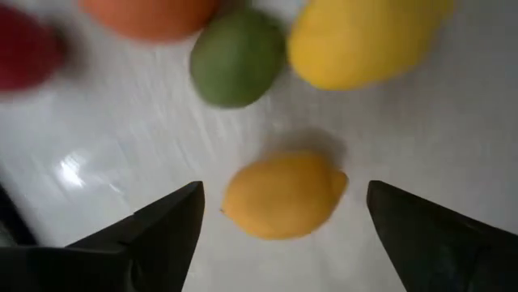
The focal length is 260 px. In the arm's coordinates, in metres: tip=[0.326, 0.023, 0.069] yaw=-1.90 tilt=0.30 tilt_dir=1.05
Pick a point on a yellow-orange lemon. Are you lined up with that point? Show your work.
Yellow-orange lemon: at (282, 195)
Going straight down, the gripper lands at: (297, 169)
Error right in the picture ~ -0.006 m
Error up in the picture ~ -0.011 m
Picture right, in the arm's axes = (cos(yaw), sin(yaw)) = (cos(-1.90), sin(-1.90)) = (-0.323, -0.946)
Picture up, in the arm's axes = (-sin(yaw), cos(yaw)) = (0.946, -0.323)
Move = error right * picture right + error up * picture up = -0.006 * (-0.323, -0.946) + (-0.011) * (0.946, -0.323) = (-0.008, 0.009) m
Goal = tip + move = (0.326, 0.023) + (-0.008, 0.009) = (0.318, 0.032) m
Distance to move = sqrt((-0.008)**2 + 0.009**2) = 0.012 m
Lined up (within 0.02 m)? 0.012 < 0.02, so yes
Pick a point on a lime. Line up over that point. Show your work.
Lime: at (235, 57)
Going straight down, the gripper lands at: (297, 169)
Error right in the picture ~ -0.028 m
Error up in the picture ~ 0.054 m
Picture right, in the arm's axes = (cos(yaw), sin(yaw)) = (cos(-1.90), sin(-1.90)) = (-0.323, -0.946)
Picture up, in the arm's axes = (-sin(yaw), cos(yaw)) = (0.946, -0.323)
Move = error right * picture right + error up * picture up = -0.028 * (-0.323, -0.946) + 0.054 * (0.946, -0.323) = (0.060, 0.009) m
Goal = tip + move = (0.326, 0.023) + (0.060, 0.009) = (0.386, 0.032) m
Distance to move = sqrt(0.060**2 + 0.009**2) = 0.061 m
Lined up before moving (within 0.02 m)? 0.061 >= 0.02, so no
